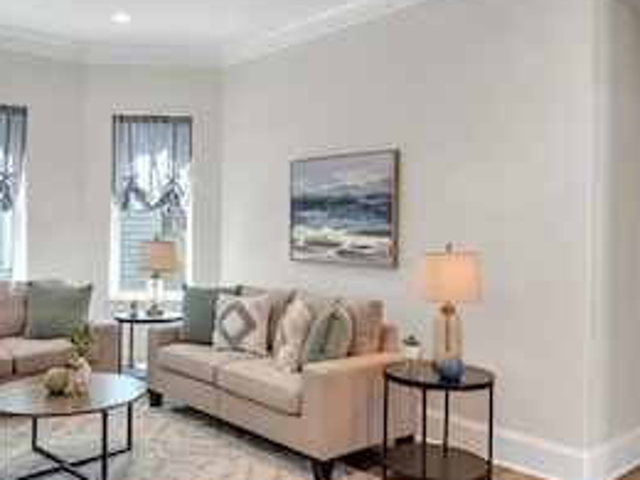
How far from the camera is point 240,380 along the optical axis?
397cm

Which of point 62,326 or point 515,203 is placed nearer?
point 515,203

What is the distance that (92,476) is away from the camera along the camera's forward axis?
11.4ft

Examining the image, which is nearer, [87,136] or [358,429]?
[358,429]

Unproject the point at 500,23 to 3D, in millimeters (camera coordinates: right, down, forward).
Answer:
(1002, -1228, 3891)

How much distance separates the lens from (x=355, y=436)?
3660mm

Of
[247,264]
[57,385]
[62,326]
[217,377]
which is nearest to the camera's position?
[57,385]

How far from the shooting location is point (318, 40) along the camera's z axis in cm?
506

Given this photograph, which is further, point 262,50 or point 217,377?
point 262,50

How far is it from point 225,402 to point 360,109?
216 cm

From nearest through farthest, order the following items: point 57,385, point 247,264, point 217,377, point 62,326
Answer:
point 57,385 → point 217,377 → point 62,326 → point 247,264

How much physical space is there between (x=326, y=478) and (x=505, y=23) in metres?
2.66

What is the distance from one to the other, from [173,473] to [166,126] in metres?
3.35

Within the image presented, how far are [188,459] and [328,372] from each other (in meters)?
0.99

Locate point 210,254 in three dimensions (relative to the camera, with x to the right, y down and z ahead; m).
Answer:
(-1.01, 0.12, 6.08)

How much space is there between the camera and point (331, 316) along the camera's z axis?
12.6 feet

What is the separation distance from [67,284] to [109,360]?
868mm

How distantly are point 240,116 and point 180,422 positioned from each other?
2673mm

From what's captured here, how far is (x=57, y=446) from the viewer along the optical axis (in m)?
3.91

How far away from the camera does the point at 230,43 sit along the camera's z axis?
5.81 metres

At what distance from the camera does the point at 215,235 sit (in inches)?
240

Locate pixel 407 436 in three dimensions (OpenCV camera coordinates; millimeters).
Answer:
(481, 1123, 4007)

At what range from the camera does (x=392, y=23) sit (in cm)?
449
